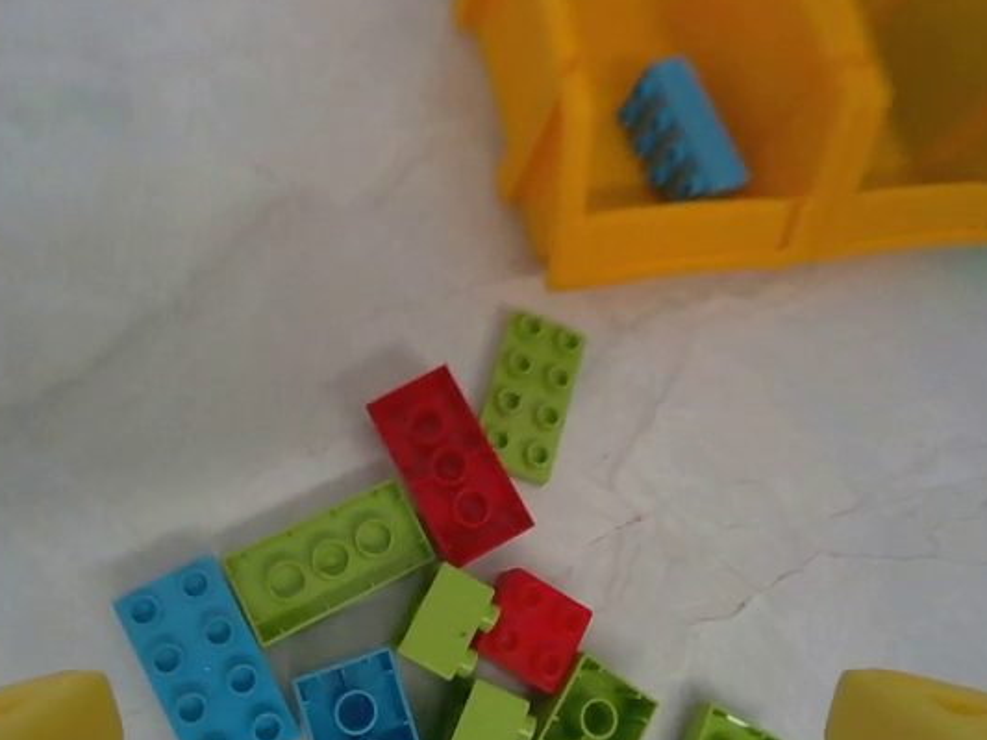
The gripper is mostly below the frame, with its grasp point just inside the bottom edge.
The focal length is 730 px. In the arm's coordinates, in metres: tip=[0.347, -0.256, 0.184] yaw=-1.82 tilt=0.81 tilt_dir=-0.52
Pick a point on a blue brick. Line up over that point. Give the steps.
Blue brick: pixel (680, 126)
Spot straight below the gripper: (346, 689)
Error right in the picture ≈ 0.126 m
Error up in the picture ≈ 0.219 m
Picture right, in the arm's axes = (cos(yaw), sin(yaw)) = (cos(-1.82), sin(-1.82)) = (-0.247, -0.969)
Picture up, in the arm's axes = (-sin(yaw), cos(yaw)) = (0.969, -0.247)
Move = error right × picture right + error up × picture up = 0.126 × (-0.247, -0.969) + 0.219 × (0.969, -0.247) = (0.181, -0.176) m
New position = tip + move = (0.347, -0.256) + (0.181, -0.176) = (0.528, -0.432) m
Length of the move = √(0.181² + (-0.176)²) = 0.252 m
Lined up to begin with (within 0.02 m)? 0.252 ≥ 0.02, so no
